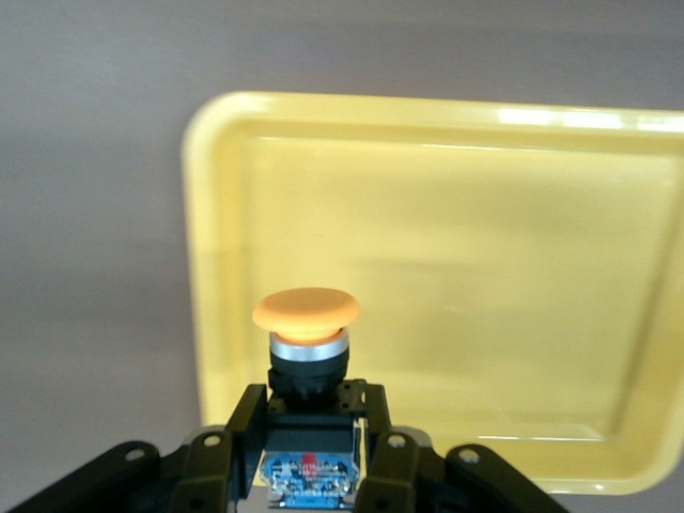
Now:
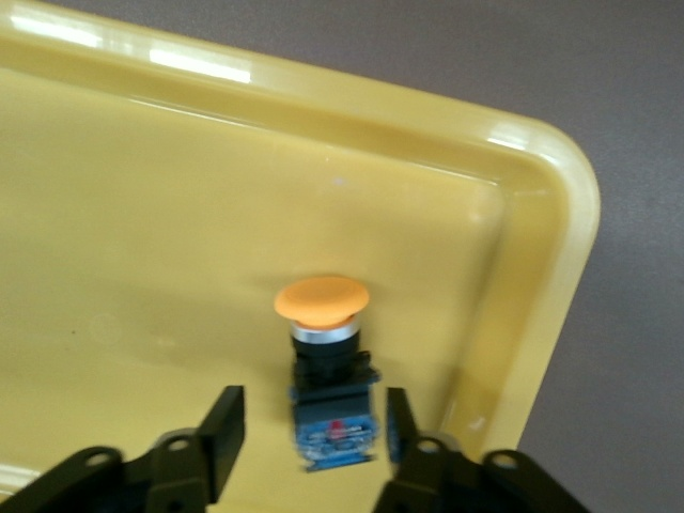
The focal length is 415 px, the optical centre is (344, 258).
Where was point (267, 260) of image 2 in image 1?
[523, 237]
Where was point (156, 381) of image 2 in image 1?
[445, 336]
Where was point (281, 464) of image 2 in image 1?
[532, 379]
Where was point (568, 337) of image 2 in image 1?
out of view
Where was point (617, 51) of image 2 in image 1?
out of view
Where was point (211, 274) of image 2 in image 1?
[483, 254]
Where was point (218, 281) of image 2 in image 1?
[489, 258]
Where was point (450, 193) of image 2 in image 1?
[649, 169]
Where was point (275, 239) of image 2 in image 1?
[528, 222]
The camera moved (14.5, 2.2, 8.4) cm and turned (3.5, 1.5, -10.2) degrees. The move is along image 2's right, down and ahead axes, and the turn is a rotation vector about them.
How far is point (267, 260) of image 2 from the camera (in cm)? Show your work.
Match in image 1: (523, 237)
Lens distortion: small
With the camera's turn undone = (523, 237) rotated by (-3.5, -1.5, 10.2) degrees = (509, 293)
Disparity in x = 509 − 267 = 242 px
Pixels from centre = 509 − 344 = 165 px
Depth = (focal length × move right − pixels from centre × move ahead) / disparity = (415 × 14.5 − 165 × 8.4) / 242 = (6017.5 − 1386) / 242 = 4631.5 / 242 = 19.1 cm
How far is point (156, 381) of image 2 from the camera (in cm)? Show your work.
Match in image 1: (445, 336)
Lens distortion: small
With the camera's turn undone = (445, 336) rotated by (-3.5, -1.5, 10.2) degrees = (417, 378)
Disparity in x = 417 − 156 = 261 px
Pixels from centre = 417 − 344 = 73 px
Depth = (focal length × move right − pixels from centre × move ahead) / disparity = (415 × 14.5 − 73 × 8.4) / 261 = (6017.5 − 613.2) / 261 = 5404.3 / 261 = 20.7 cm
